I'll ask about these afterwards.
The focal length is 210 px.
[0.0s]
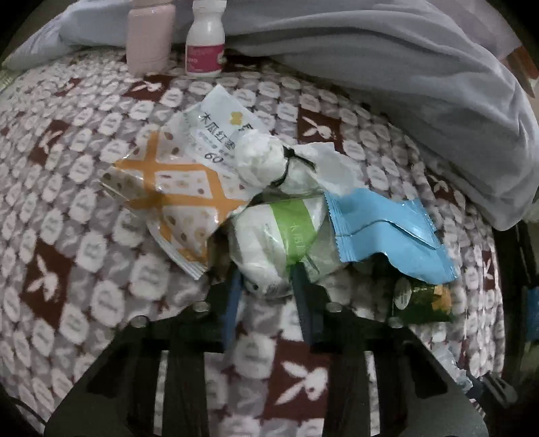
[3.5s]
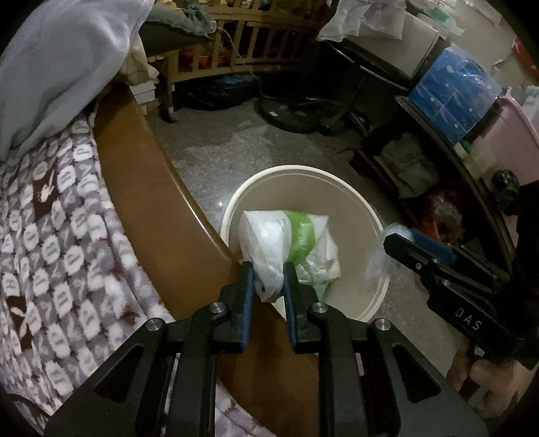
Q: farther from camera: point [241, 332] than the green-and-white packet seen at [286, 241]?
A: No
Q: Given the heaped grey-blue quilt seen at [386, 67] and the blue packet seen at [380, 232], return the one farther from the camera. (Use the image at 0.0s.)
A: The heaped grey-blue quilt
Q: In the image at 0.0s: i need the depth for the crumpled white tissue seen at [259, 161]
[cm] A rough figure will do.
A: 12 centimetres
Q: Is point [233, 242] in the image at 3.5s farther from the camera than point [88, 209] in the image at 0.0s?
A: Yes
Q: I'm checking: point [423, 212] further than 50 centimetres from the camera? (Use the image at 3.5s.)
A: Yes
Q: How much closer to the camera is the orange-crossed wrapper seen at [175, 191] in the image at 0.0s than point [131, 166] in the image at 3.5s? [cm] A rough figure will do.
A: 6 centimetres
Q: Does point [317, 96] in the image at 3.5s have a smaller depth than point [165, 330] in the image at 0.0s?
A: No
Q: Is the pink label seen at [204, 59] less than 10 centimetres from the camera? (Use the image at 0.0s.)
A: No
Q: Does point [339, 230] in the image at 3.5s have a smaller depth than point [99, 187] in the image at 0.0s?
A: No
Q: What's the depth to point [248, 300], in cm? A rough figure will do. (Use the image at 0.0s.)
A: 12 centimetres
